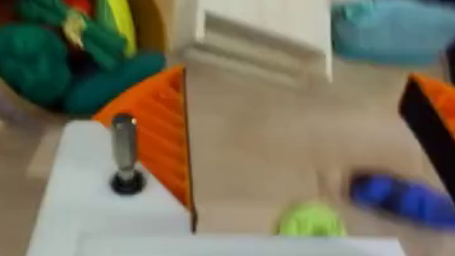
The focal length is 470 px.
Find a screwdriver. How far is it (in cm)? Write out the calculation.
Location: (408, 201)
Edges: (402, 220), (415, 179)
Apparent size = sqrt((415 - 402)^2 + (220 - 179)^2) = 43 px
Real size ≈ 5.5 cm
Depth = focal length * real size / apparent size = 470 * 5.5 / 43 = 60.1 cm
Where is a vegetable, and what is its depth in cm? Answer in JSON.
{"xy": [30, 59], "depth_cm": 31.6}
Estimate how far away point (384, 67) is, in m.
0.67
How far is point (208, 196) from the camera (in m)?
0.47
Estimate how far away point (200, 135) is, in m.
0.48
